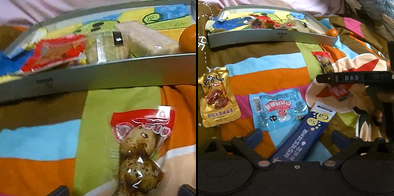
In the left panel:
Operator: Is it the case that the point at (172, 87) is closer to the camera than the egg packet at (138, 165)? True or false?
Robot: False
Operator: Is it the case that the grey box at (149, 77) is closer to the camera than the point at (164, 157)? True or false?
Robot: False
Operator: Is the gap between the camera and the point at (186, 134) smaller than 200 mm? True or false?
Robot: True
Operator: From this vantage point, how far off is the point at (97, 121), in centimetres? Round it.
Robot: Approx. 19 cm
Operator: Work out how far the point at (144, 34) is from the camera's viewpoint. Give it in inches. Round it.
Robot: Approx. 9 in
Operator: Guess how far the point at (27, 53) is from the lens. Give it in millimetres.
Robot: Approx. 395 mm
